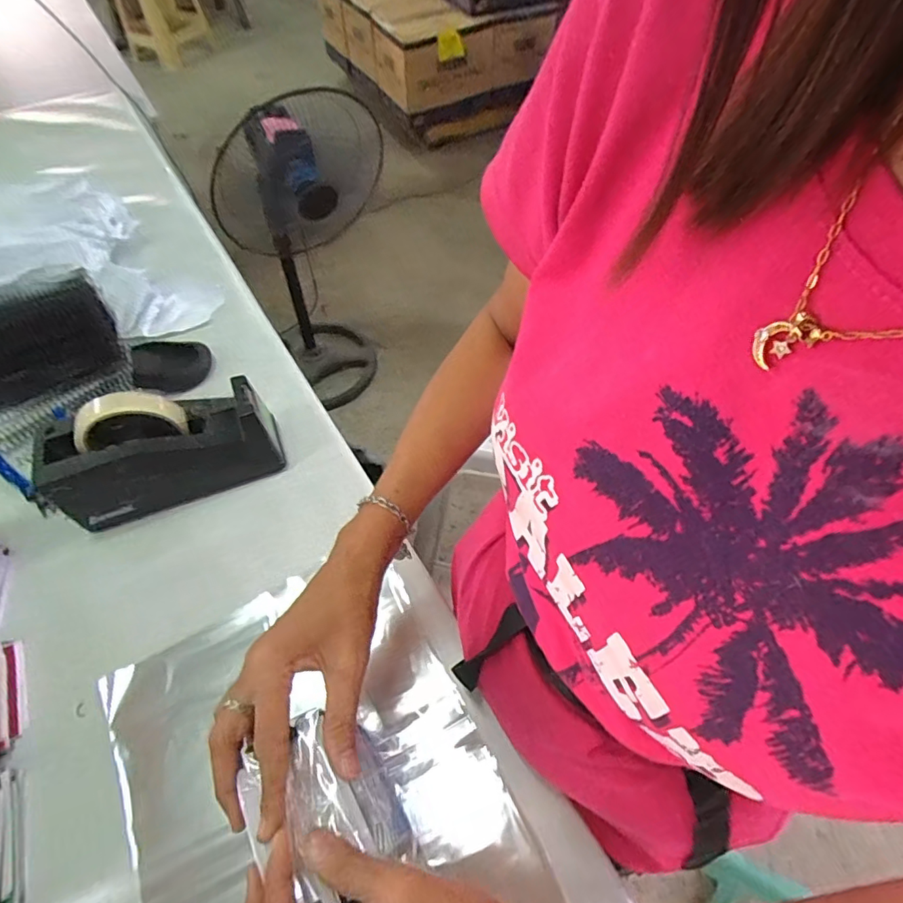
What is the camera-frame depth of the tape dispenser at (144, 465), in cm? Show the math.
Opposite edges: (34, 492), (276, 425)
Real span parallel to the image plane ~ 24.8 cm
Span in pixels = sqrt((276 - 34)**2 + (492 - 425)**2) = 251 px
Focal length ~ 510 px
Distance = focal length * real span / span in pixels = 510 * 24.8 / 251 = 50.4 cm
